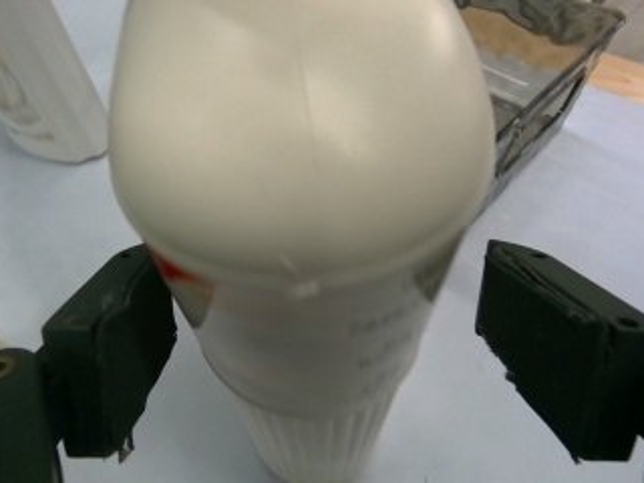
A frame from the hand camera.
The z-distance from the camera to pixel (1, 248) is 0.256 meters.
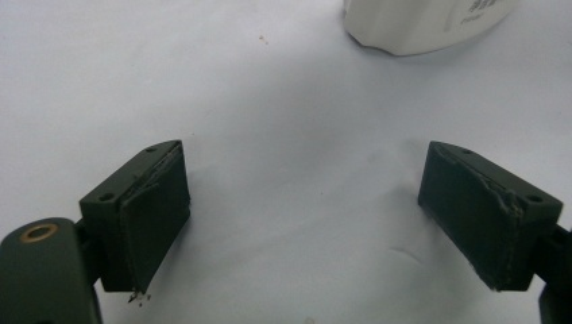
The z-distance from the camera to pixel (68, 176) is 0.107 meters.
